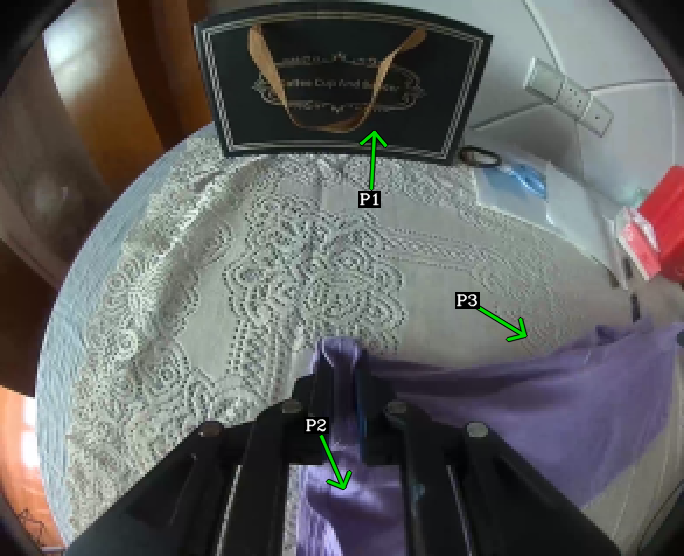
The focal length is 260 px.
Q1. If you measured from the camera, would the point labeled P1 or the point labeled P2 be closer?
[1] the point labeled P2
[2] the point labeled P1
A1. 1

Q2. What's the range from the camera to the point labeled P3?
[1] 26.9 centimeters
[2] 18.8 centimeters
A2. 2

